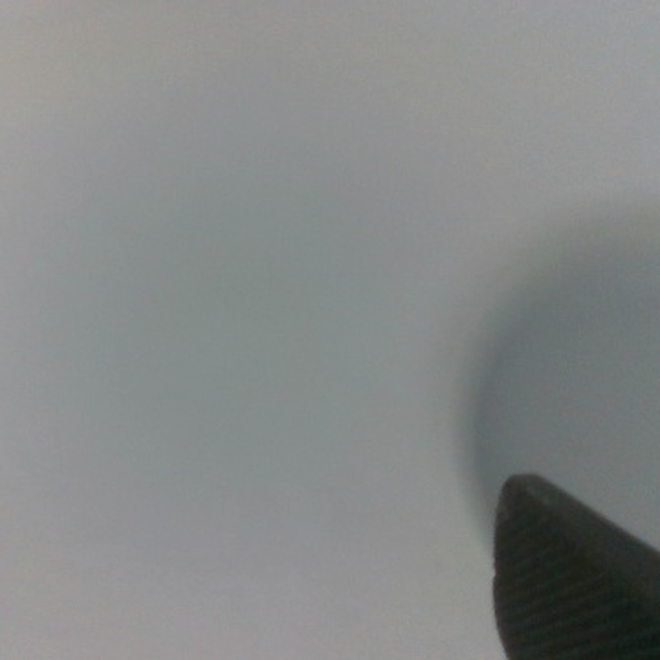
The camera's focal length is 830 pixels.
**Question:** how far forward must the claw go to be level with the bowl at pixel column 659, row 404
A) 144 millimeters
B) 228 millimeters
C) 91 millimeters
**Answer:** B

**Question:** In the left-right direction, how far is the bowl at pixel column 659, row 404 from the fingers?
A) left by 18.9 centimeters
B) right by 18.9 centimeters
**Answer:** B

